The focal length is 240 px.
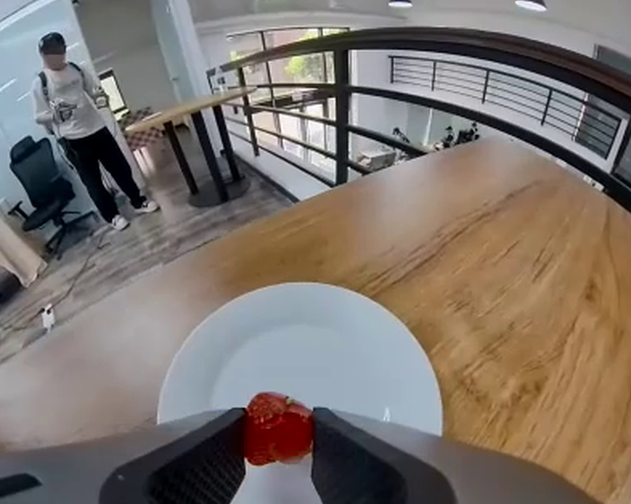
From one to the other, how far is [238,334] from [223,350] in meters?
0.014

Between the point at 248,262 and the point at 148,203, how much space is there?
202.9cm

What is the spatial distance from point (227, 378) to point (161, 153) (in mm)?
3683

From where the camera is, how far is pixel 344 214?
250mm

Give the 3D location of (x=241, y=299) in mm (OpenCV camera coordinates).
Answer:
(-50, 31, 156)

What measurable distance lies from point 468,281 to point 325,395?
14.2cm

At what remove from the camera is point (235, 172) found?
1.883m

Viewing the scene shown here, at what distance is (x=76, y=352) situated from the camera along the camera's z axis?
14.3 cm

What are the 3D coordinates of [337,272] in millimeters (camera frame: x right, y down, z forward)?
(18, 16, 196)

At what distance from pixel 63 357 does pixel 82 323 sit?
0.126 feet

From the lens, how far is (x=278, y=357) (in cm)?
14.5

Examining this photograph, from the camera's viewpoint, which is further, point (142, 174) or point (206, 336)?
point (142, 174)

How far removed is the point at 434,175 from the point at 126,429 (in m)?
0.403

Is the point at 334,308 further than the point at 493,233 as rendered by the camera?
No

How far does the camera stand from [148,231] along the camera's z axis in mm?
1518

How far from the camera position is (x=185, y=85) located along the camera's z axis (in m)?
2.004

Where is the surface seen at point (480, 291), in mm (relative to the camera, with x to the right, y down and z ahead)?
(130, 26, 174)

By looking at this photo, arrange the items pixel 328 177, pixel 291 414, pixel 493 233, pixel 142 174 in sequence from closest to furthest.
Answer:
pixel 291 414
pixel 493 233
pixel 328 177
pixel 142 174

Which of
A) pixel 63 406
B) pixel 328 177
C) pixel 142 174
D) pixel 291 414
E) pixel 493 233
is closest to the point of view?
pixel 291 414

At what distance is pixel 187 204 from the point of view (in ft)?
5.692

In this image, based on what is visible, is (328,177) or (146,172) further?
(146,172)

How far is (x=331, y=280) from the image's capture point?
19.0cm

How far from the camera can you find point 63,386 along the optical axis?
11.9 cm
